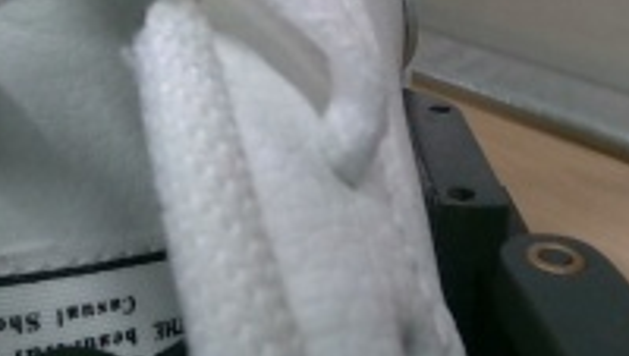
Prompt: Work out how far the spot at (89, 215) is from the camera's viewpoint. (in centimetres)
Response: around 8.7 centimeters

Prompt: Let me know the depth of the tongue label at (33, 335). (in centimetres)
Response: around 8.6 centimeters

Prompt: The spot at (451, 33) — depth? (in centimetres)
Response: around 34.3 centimeters

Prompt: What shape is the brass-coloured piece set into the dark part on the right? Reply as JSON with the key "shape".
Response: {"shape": "ring"}

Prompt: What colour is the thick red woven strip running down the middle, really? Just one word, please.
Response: White

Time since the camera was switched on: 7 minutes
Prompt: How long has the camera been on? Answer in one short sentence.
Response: The camera has been on for 7 minutes.

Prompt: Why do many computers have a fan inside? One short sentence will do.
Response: The fan moves air over hot parts to keep them from overheating.

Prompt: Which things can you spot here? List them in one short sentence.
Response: I can see part of a white shoe with a thick woven lace, a printed label, dark grey mechanical parts and a wood-coloured surface.

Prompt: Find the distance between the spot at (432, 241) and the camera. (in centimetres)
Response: around 7.9 centimeters

